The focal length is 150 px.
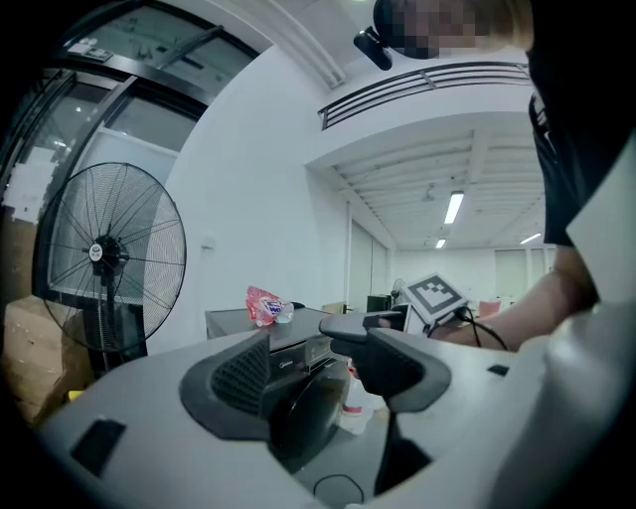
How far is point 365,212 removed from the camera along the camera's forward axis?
10.028 feet

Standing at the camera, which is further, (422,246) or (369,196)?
(422,246)

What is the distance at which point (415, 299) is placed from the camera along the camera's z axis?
0.158 metres

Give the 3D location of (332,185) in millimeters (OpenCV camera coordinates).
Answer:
(206, -1086, 2203)

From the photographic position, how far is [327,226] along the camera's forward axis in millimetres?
2058

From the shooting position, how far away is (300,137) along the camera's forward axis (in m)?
1.621

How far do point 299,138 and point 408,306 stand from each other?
2139 millimetres

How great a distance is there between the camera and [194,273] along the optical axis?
0.805 meters

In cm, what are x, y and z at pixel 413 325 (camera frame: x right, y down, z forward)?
(10.2, 7.6, 13.6)

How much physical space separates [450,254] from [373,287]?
10.288ft

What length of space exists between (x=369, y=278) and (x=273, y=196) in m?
3.107

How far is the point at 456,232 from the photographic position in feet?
10.859

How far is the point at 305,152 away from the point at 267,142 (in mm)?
595

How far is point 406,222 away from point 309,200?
2.884 metres

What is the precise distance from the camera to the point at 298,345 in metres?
0.440

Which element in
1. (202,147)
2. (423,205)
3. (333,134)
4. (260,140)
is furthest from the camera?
(423,205)

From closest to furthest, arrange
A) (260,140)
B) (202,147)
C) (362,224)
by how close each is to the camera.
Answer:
(202,147)
(260,140)
(362,224)

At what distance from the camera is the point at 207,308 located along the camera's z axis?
0.850m

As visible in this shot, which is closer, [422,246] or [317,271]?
[317,271]

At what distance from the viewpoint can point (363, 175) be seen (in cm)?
217.0

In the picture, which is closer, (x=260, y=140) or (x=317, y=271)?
(x=260, y=140)

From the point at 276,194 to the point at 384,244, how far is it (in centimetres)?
405.2

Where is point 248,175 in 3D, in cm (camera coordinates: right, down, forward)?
(-59.7, -67.8, 111.9)
